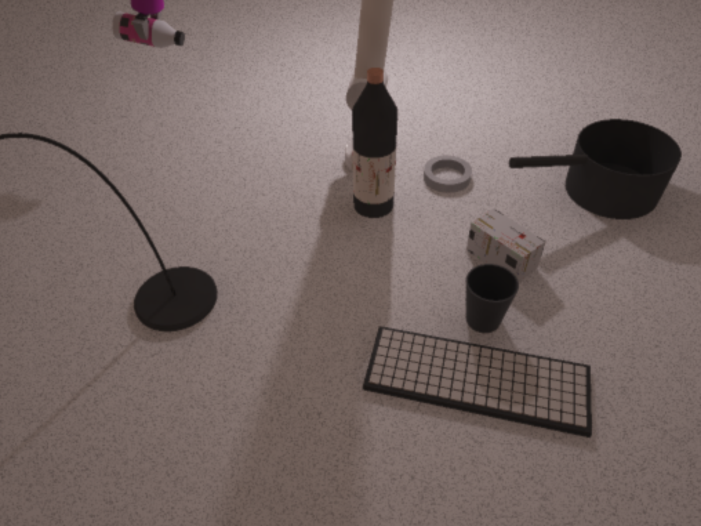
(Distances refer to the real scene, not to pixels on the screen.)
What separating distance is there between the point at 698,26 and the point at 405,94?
0.974 meters

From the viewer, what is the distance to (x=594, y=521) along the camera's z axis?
0.806m

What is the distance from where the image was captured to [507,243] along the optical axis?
1.088 meters

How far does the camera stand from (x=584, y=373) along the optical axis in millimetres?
955

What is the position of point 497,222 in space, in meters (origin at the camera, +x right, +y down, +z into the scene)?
(0.281, -0.076, 1.128)

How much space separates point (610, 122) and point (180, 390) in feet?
3.440

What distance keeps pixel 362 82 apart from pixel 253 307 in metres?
0.512

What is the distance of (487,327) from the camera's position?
1021 mm

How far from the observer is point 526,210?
49.73 inches

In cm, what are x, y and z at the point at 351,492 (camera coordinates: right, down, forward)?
(0.1, 33.5, 83.9)

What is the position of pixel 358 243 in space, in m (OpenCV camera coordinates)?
(0.015, -0.039, 1.203)

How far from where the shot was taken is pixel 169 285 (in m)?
1.067

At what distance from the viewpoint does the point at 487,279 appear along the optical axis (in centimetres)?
103.4

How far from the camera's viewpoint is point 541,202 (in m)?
1.281

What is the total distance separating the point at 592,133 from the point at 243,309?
84.7 centimetres

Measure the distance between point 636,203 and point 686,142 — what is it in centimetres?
34.7

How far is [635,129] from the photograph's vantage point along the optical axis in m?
1.292

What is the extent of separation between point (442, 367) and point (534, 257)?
295 millimetres

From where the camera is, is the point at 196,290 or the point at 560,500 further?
the point at 196,290
